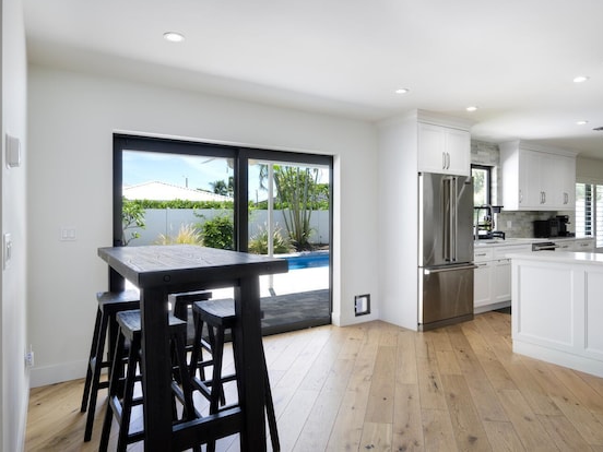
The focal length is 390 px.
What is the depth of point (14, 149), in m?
1.530
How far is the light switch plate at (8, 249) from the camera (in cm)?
147.9
